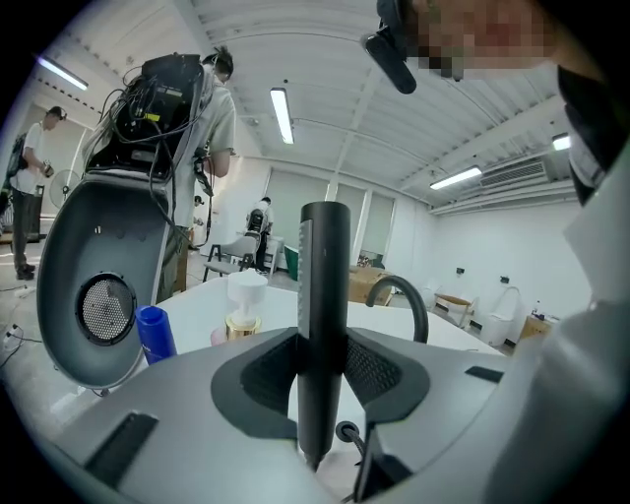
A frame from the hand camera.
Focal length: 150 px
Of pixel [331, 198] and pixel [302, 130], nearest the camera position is pixel [302, 130].
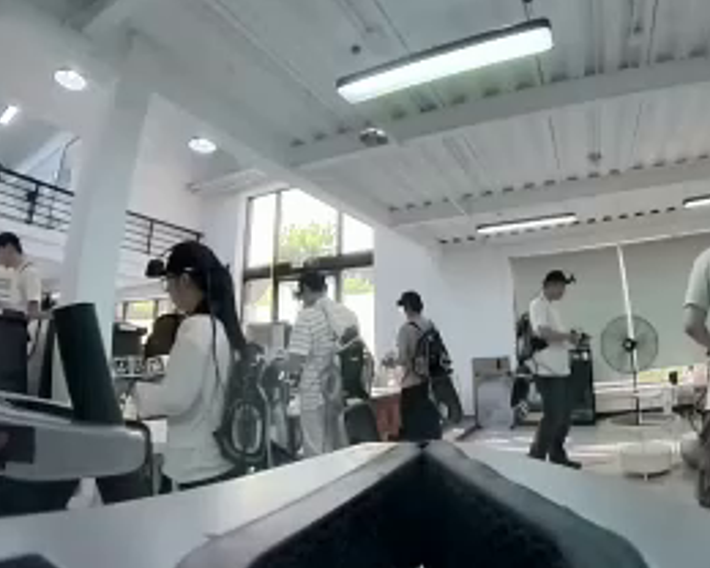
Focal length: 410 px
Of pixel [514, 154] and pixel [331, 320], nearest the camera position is pixel [331, 320].
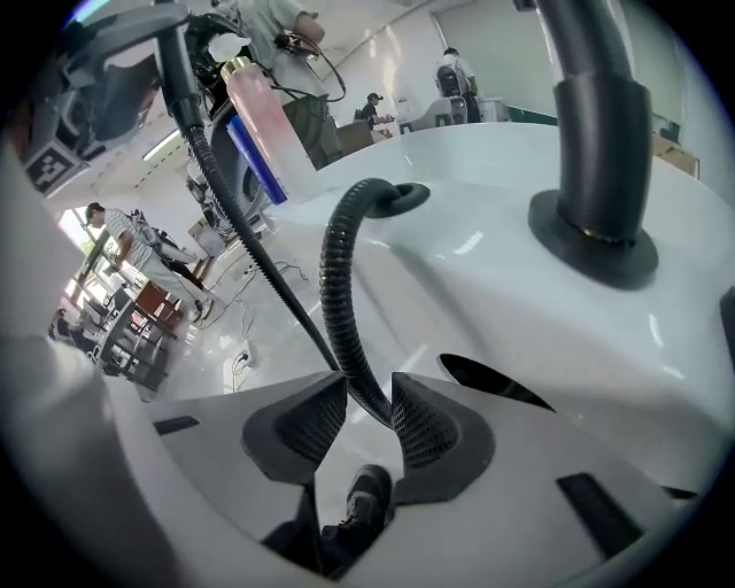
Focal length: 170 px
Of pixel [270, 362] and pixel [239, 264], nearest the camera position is pixel [270, 362].
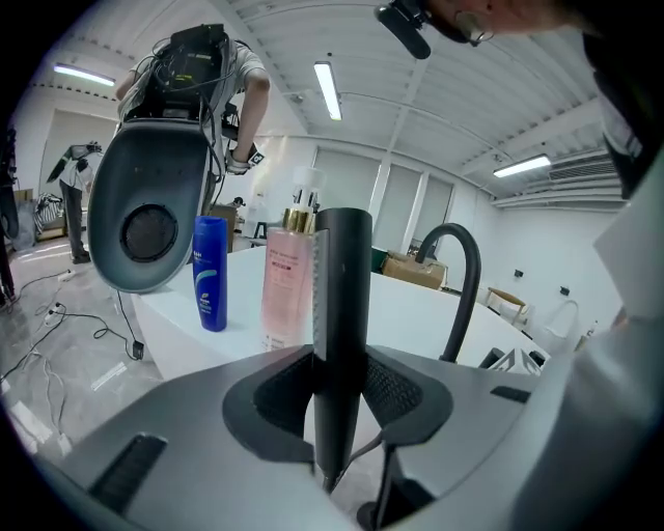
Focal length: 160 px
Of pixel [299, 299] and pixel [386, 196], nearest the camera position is pixel [299, 299].
